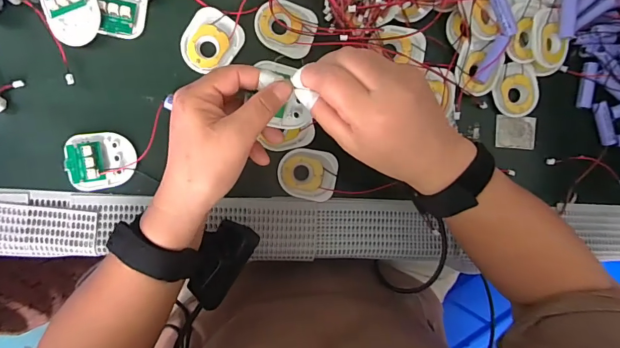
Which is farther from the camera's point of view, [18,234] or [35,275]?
[35,275]

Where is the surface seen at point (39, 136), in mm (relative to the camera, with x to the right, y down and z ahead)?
(-238, -33, 346)

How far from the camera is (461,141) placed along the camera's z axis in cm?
29.2

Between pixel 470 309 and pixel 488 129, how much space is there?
0.507 m

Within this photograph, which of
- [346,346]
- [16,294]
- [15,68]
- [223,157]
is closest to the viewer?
[223,157]

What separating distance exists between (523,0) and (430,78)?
0.386ft

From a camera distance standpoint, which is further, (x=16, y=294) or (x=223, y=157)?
(x=16, y=294)

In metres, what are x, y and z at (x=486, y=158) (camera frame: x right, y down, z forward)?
(0.135, -0.012, 0.300)

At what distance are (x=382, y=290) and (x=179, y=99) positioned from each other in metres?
0.277

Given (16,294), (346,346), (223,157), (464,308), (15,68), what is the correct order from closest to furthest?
(223,157) < (346,346) < (15,68) < (16,294) < (464,308)

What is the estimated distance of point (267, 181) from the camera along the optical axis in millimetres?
383

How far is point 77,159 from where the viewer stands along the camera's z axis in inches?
13.65

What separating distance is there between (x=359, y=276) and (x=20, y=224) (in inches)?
12.83

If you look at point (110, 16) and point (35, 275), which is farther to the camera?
point (35, 275)

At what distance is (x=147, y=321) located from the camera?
0.984 ft

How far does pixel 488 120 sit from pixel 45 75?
431 mm

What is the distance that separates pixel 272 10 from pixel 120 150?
0.629 ft

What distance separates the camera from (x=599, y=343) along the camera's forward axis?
0.267 meters

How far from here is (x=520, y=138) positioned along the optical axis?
42.3 centimetres

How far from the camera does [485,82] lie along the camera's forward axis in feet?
1.305

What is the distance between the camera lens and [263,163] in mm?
312

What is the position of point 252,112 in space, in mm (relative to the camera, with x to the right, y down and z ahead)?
(-39, -41, 263)

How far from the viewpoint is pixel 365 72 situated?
25.4cm
